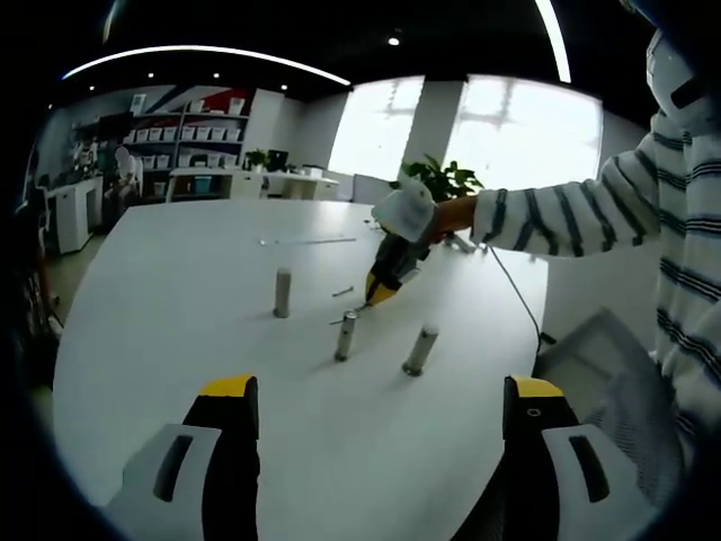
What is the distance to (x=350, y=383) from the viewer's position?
0.771ft

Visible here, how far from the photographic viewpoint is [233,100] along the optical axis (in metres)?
3.246

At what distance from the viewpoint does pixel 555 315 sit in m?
1.921

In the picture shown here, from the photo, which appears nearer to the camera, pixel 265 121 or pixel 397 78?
pixel 397 78

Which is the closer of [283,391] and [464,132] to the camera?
[283,391]

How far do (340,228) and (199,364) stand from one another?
2.223ft

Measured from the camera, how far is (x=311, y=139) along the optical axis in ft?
14.976

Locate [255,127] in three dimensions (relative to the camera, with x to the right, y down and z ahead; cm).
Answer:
(-270.2, -330.0, 405.7)

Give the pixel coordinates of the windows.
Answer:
(496,124)

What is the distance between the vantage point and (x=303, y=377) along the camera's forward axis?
8.86 inches

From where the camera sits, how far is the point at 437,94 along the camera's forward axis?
8.006ft

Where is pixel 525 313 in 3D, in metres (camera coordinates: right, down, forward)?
(0.381, 0.096, 0.522)

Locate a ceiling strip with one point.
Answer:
(192, 47)

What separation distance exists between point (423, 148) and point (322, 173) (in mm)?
2261

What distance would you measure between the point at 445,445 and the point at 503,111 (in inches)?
121.63

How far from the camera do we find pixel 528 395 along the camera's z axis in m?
0.078

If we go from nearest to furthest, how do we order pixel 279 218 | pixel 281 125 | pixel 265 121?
1. pixel 279 218
2. pixel 265 121
3. pixel 281 125

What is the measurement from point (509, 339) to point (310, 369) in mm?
357

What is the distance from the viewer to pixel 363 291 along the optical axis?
1.418ft
